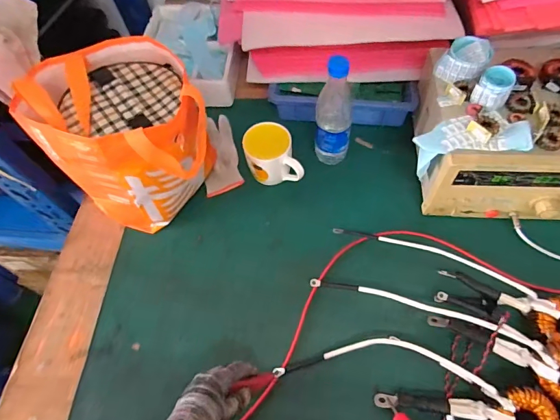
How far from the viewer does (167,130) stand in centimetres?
52.7

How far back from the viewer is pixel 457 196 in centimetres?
62.7

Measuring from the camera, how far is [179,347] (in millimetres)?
604

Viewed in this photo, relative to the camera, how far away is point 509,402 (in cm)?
50.9

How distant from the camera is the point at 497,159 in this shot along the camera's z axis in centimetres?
54.1

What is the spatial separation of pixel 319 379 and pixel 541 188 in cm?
45.6

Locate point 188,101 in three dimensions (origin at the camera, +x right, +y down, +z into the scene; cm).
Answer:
(-13.0, -15.4, 54.7)

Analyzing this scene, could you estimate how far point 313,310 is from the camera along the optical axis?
2.013 feet

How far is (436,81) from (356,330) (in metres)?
0.418

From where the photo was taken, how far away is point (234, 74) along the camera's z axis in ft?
2.817

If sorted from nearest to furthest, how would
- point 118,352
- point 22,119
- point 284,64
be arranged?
point 22,119, point 118,352, point 284,64

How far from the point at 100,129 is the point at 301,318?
0.414 meters

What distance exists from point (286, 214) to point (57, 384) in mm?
439

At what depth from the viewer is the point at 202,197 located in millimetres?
740

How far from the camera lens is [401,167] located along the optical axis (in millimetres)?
742

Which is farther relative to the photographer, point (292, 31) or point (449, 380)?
point (292, 31)

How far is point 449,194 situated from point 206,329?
44.2 cm

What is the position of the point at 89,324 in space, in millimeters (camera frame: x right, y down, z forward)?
(-303, 181, 642)

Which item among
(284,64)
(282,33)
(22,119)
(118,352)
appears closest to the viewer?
(22,119)

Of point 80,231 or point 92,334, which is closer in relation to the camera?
point 92,334

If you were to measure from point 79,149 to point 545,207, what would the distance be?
70.7cm

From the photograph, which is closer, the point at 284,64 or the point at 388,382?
the point at 388,382

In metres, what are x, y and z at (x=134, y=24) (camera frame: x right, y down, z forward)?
(-0.405, -0.518, 1.067)
